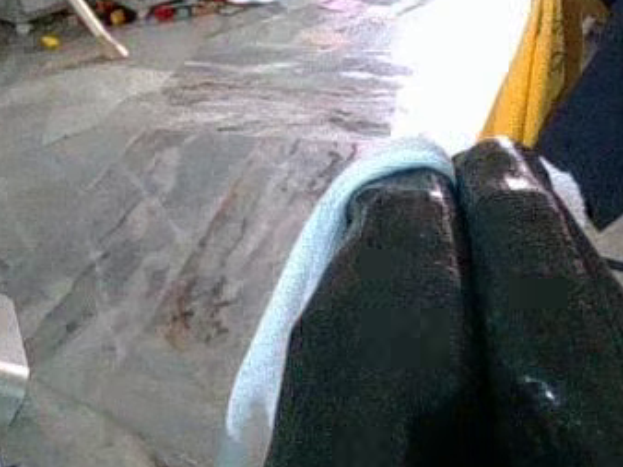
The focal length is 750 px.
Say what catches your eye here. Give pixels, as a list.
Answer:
- white fabric (295, 307)

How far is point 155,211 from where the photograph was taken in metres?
1.52

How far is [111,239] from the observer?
1453mm

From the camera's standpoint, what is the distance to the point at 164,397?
115.4 cm

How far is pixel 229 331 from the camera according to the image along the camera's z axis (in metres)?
1.25

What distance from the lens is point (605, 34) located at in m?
0.71

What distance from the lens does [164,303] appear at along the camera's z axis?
1.31 meters

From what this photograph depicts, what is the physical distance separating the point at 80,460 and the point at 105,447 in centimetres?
3.5

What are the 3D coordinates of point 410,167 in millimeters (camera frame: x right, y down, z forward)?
(12, -8, 90)

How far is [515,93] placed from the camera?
2.399 ft

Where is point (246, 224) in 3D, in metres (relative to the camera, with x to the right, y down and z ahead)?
(-0.123, -0.021, 1.471)

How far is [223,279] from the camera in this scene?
4.420 ft
